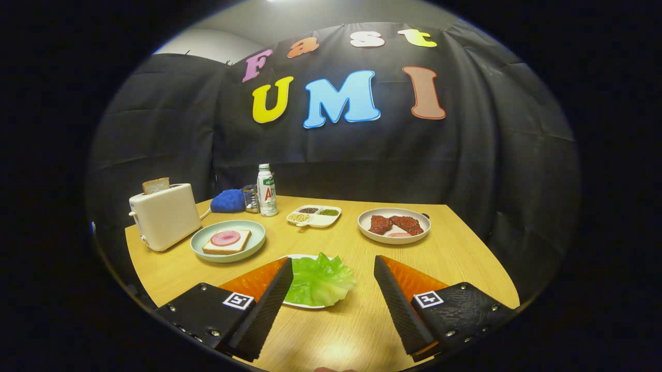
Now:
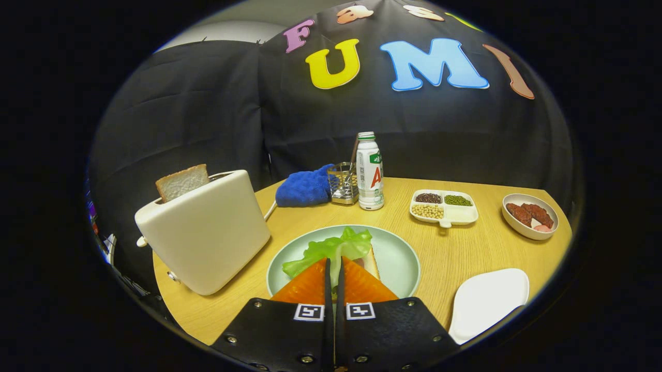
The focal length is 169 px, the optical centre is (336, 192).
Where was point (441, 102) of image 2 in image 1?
[336, 136]
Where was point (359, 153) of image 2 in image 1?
[258, 178]
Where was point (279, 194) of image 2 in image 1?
[213, 203]
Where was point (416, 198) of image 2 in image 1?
[299, 210]
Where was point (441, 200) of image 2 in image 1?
[316, 212]
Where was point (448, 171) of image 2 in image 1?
[339, 191]
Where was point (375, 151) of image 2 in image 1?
[267, 177]
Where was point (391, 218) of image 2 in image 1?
[275, 221]
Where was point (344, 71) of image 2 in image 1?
[275, 108]
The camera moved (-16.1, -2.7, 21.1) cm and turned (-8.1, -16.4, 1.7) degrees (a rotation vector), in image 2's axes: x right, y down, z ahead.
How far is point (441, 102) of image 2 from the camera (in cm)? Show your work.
Same point in image 1: (336, 136)
Lens distortion: too large to triangulate
Estimated depth ~ 39.2 cm
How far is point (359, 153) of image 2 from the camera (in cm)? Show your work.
Same point in image 1: (258, 178)
Lens distortion: too large to triangulate
Estimated depth ~ 36.9 cm
